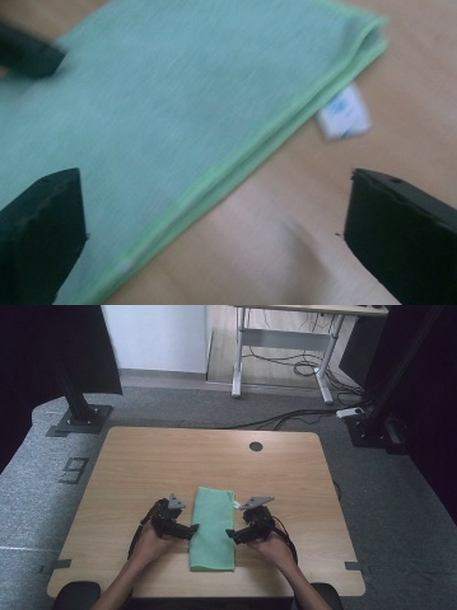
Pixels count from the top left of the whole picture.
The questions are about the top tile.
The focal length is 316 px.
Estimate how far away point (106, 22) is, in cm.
17.7
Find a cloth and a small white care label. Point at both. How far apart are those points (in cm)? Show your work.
Cloth: pixel (157, 113), depth ≈ 14.9 cm
Small white care label: pixel (346, 113), depth ≈ 14.5 cm
Offset across the image ≈ 8.8 cm
Depth offset = 14.9 − 14.5 = 0.4 cm
Distance = √(offset across the image² + depth offset²) = √(8.8² + 0.4²) = 8.8 cm
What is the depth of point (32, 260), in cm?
6.5
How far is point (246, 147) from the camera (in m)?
0.14
